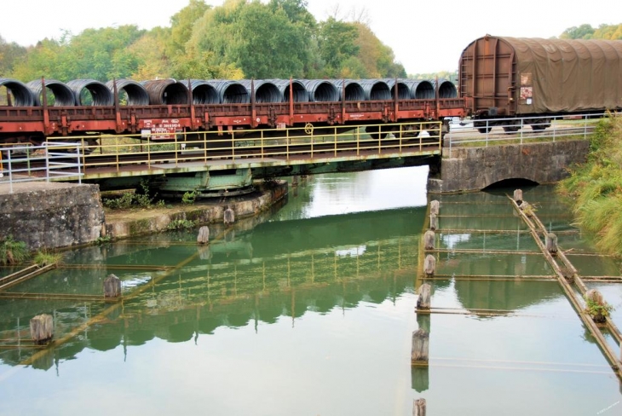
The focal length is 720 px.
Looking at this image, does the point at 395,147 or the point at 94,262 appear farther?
the point at 395,147

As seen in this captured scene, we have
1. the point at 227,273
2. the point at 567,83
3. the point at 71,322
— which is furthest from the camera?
the point at 567,83

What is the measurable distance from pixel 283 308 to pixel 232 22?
4608cm

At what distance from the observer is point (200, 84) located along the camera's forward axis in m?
22.8

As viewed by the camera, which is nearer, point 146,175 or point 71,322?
point 71,322

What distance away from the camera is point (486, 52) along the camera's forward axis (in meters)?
27.6

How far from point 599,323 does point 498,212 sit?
10.3 m

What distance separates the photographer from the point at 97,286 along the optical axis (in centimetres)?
1430

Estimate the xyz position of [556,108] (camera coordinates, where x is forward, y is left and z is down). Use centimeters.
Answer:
(2780, -951, -384)

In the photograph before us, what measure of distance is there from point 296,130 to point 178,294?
39.6 ft

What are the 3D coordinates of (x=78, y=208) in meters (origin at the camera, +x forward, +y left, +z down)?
(16.48, 5.33, 0.01)

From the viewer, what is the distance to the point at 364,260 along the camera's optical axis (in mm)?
17062

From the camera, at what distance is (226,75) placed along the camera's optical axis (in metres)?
46.2

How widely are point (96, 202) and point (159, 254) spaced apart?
1.93m

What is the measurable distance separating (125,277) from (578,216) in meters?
12.7

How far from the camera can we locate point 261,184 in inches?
944

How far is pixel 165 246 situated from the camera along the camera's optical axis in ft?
56.5

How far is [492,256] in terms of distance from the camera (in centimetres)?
1639

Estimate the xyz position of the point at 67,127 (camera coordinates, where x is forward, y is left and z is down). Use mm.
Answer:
(19422, 6578, -2177)

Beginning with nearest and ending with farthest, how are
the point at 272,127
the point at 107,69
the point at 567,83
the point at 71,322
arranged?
the point at 71,322, the point at 272,127, the point at 567,83, the point at 107,69

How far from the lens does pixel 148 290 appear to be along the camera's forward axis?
14.0 metres

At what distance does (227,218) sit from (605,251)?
953 cm
